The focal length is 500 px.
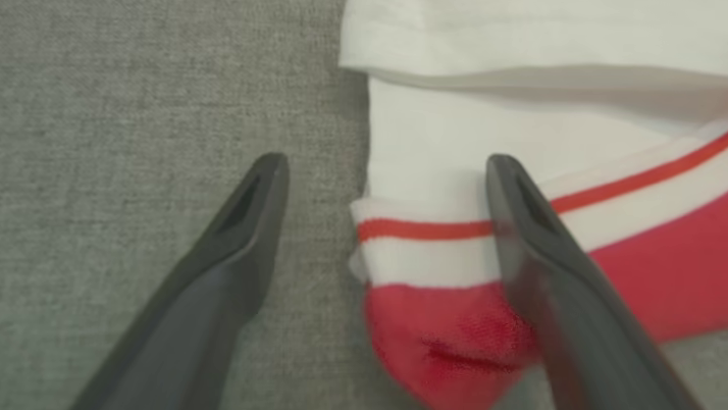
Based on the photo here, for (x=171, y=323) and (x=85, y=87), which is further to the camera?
(x=85, y=87)

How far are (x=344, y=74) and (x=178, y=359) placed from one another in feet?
0.268

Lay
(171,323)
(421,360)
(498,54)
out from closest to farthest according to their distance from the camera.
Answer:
(171,323) → (421,360) → (498,54)

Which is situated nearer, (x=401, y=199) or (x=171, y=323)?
(x=171, y=323)

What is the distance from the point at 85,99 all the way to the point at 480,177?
3.68 inches

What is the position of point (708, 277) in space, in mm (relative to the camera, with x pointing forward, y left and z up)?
(113, -79, -17)

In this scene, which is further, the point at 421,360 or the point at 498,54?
the point at 498,54

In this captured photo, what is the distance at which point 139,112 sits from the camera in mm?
113

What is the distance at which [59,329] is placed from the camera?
93mm

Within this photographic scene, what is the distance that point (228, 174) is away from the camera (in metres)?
0.110

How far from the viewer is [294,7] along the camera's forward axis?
134mm

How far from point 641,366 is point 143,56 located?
12.0 cm

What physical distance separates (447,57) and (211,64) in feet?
0.194

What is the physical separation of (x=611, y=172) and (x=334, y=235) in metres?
0.070

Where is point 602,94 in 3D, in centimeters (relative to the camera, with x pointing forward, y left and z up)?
(12.6, -6.3, 2.9)

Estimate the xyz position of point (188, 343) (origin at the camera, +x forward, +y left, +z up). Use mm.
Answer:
(69, 23, -18)

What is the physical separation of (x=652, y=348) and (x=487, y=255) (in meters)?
0.042

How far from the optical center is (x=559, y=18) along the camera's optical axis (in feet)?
0.382

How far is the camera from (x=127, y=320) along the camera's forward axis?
95 mm

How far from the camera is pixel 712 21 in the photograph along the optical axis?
0.400ft

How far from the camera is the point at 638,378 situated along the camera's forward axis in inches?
2.53

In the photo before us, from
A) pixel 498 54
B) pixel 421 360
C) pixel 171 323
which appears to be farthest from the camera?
pixel 498 54

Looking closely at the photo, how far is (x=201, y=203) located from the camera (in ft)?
0.348
